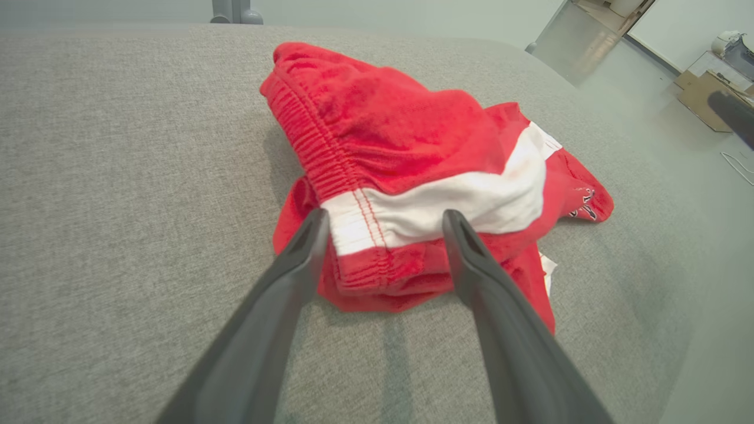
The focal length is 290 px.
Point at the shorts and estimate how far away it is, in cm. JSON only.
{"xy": [382, 235], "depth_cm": 10.7}
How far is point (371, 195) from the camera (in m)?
0.108
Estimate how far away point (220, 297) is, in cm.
12.8
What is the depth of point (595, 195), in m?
0.264
